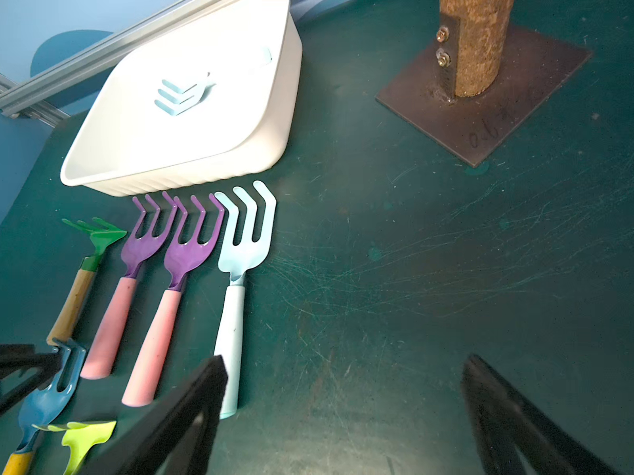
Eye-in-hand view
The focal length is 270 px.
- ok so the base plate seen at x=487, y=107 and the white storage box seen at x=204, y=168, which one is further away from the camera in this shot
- The white storage box
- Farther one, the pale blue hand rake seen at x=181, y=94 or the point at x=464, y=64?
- The pale blue hand rake seen at x=181, y=94
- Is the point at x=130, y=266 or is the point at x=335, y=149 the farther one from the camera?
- The point at x=130, y=266
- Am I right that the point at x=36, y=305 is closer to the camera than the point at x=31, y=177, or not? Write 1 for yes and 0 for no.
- 1
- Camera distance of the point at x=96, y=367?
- 318 millimetres
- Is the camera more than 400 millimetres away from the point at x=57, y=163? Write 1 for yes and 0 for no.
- 1
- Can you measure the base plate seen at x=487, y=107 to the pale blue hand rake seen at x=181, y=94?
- 476 millimetres
